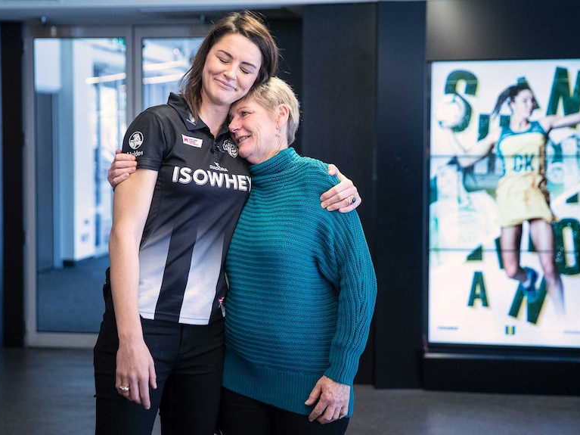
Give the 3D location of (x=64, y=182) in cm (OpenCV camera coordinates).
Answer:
(-188, -29, 568)

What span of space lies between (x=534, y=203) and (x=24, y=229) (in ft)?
12.5

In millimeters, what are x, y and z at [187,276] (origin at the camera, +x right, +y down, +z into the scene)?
(-270, 155, 1780)

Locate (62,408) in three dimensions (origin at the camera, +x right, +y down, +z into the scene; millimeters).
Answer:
(-1325, 1110, 3960)

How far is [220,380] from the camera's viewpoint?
1871 mm

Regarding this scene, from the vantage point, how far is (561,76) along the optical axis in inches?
166

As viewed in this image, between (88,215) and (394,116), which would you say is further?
(88,215)

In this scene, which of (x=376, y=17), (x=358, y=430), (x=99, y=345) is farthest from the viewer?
(x=376, y=17)

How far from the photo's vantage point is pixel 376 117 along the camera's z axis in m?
4.31

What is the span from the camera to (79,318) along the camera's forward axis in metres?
5.57

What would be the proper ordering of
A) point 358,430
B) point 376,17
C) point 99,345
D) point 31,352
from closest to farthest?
point 99,345, point 358,430, point 376,17, point 31,352

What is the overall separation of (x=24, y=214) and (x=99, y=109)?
103 centimetres

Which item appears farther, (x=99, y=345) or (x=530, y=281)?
(x=530, y=281)

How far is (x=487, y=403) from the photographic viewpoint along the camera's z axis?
4.08 m

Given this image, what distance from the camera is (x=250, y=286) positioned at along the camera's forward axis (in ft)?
5.91

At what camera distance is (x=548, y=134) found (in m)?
4.25

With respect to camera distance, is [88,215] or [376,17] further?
[88,215]

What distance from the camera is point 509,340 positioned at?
4327 mm

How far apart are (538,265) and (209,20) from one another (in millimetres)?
2896

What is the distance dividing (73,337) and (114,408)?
3.97 meters

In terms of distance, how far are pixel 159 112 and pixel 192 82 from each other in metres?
0.17

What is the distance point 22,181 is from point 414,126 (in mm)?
3112

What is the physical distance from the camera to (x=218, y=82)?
1809mm
